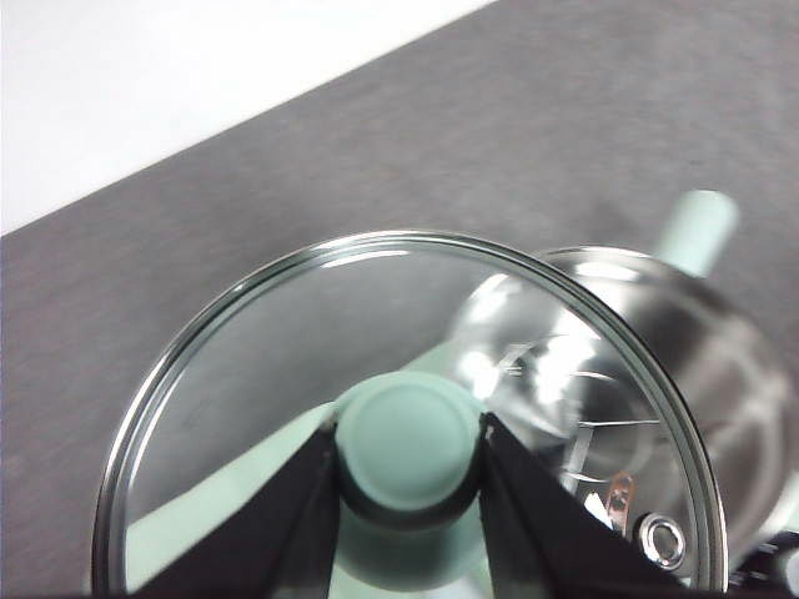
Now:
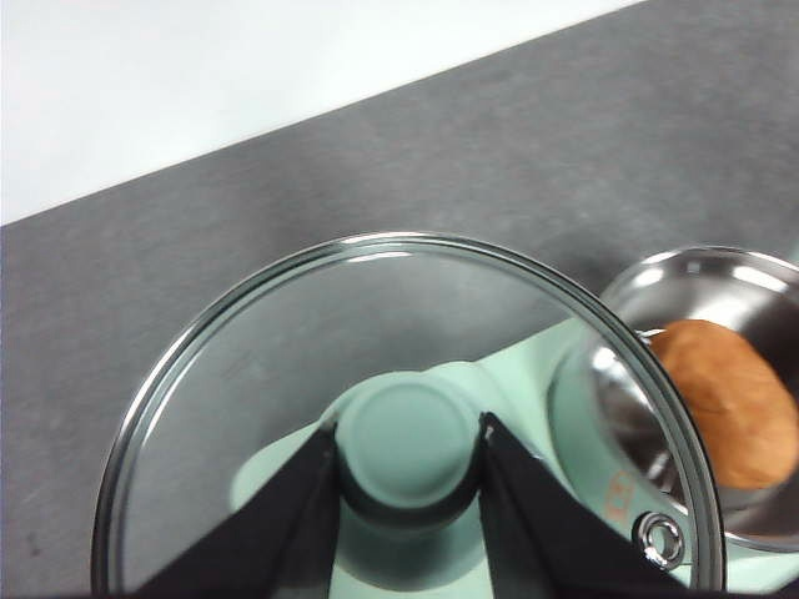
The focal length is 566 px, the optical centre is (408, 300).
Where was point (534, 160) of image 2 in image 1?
[413, 171]
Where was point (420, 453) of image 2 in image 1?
moved
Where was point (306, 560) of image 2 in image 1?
on the gripper
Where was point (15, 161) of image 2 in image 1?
out of view
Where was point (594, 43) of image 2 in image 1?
[462, 44]
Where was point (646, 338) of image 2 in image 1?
[520, 353]
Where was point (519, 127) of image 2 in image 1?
[395, 139]
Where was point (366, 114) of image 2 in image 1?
[232, 144]
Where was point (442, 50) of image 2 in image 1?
[304, 68]
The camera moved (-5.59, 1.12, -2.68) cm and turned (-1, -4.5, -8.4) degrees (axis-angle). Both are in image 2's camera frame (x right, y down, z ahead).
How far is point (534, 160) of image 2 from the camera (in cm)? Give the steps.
In image 1: (413, 171)
Lens distortion: small
Corrected for the turn = (413, 171) rotated by (1, 4.5, 8.4) degrees = (477, 165)
Disparity in x = 477 - 534 = -57 px
Pixels from centre = 477 - 408 = 69 px
Depth = (focal length × move right - pixels from centre × move ahead) / disparity = (566 × (-5.59) - 69 × (-2.68)) / (-57) = (-3163.94 - (-184.92)) / (-57) = -2979.02 / (-57) = 52.3 cm
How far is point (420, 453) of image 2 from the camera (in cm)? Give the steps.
In image 1: it moved, so can't triangulate
Depth by eye ≈ 10.7 cm
